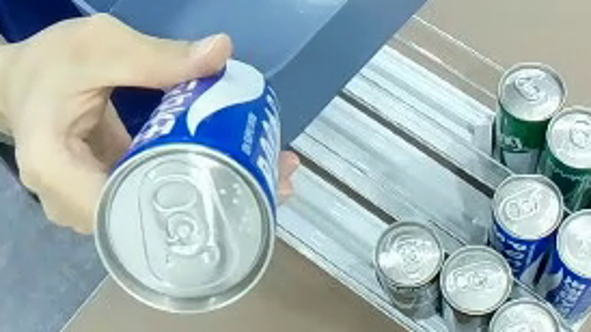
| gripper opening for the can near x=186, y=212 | 48 millimetres |
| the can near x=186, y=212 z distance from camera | 213 millimetres |
